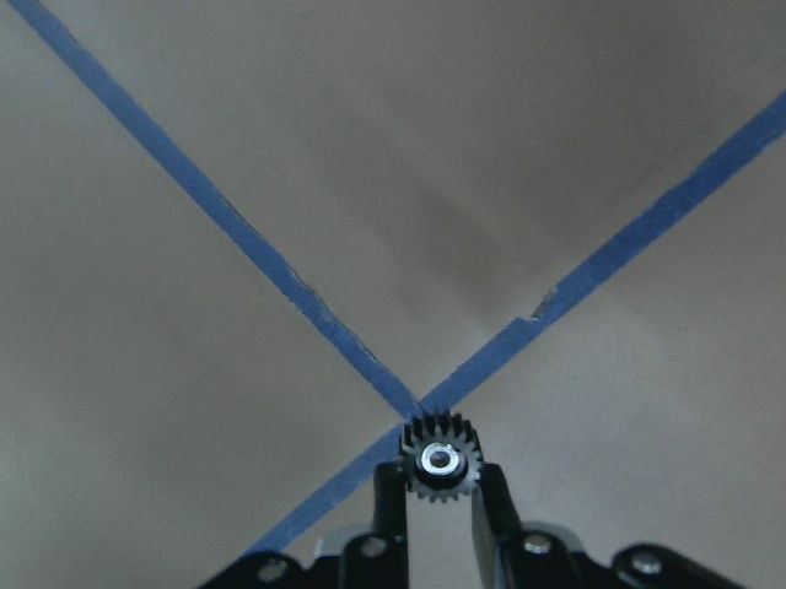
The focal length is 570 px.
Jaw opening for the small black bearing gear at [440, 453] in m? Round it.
Side to side, the width of the small black bearing gear at [440, 453] is about 0.02 m.
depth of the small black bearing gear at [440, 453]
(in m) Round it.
The small black bearing gear at [440, 453] has a depth from the camera of 0.16 m.
